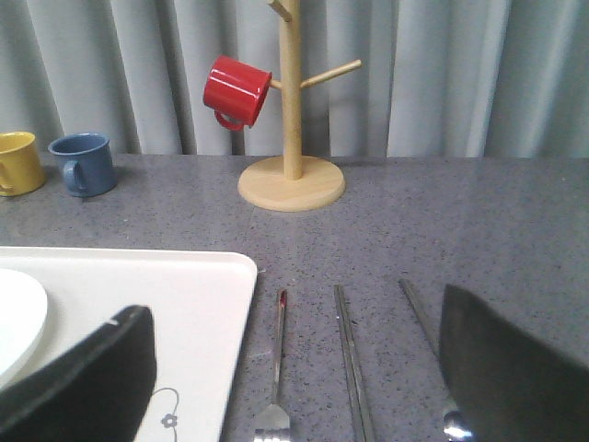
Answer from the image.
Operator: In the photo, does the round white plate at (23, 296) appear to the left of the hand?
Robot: yep
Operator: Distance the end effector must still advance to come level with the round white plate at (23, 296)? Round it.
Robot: approx. 11 inches
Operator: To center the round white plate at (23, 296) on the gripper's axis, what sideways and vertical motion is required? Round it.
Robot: left by 10 inches / down by 6 inches
